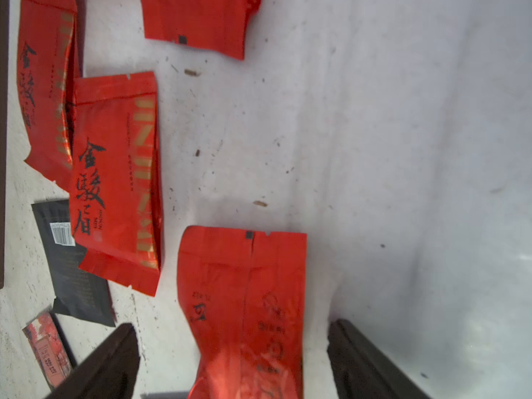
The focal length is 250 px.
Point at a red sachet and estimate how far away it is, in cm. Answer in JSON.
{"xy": [241, 271], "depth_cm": 9.5}
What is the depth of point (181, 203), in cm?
12.7
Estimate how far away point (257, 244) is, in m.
0.095
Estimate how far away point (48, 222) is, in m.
0.194
